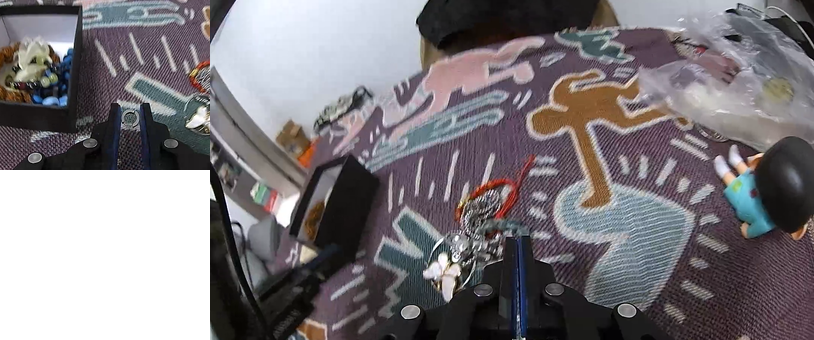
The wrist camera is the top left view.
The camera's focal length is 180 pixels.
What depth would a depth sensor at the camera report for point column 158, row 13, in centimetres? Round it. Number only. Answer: 27
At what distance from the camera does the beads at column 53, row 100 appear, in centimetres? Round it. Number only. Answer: 14
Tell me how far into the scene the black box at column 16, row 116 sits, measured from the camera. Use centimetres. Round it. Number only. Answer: 13
